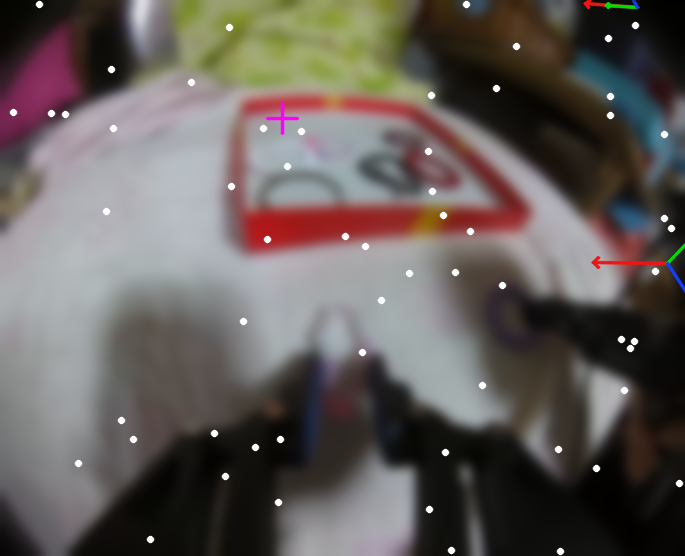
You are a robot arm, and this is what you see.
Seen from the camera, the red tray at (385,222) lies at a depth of 16.6 cm.
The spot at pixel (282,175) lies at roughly 19.3 cm from the camera.
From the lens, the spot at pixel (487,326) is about 15.3 cm away.
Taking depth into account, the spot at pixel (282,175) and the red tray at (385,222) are 9.4 cm apart.
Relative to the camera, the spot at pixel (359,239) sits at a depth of 17.6 cm.
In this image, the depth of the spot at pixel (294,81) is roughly 44.9 cm.
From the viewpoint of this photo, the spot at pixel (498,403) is 12.5 cm away.
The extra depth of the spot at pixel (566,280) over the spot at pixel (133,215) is 3.7 cm.
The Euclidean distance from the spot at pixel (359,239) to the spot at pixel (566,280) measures 22.7 cm.
